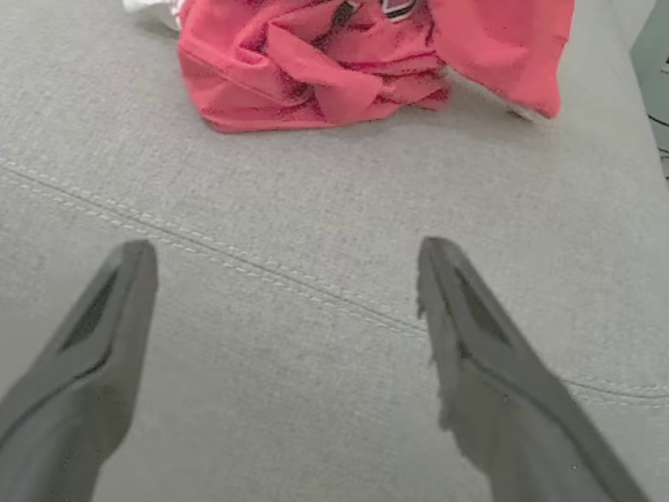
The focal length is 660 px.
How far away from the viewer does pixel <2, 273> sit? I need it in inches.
13.7
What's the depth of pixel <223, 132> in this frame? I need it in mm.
366
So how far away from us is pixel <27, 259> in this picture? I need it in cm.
34.3
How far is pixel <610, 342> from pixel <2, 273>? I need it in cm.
31.9
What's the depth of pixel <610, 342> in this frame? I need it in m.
0.346
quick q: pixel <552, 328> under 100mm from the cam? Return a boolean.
false
